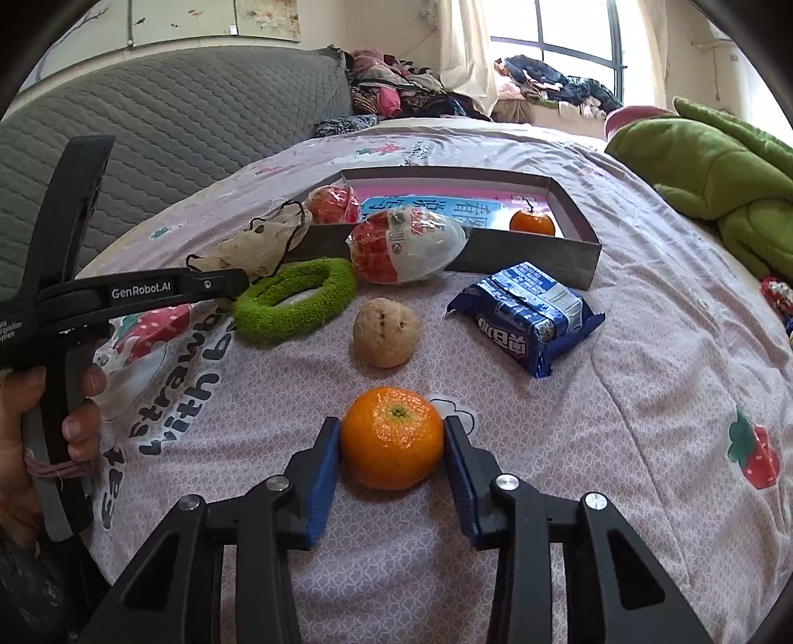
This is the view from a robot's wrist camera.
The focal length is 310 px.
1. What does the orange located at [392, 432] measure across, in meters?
0.037 meters
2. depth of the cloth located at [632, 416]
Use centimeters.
11.2 centimeters
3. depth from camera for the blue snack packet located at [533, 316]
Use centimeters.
13.4 centimeters
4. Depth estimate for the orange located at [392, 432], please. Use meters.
0.100 meters
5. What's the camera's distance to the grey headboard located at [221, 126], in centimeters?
67.9 centimeters
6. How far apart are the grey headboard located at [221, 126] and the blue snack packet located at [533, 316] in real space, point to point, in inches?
43.0 inches
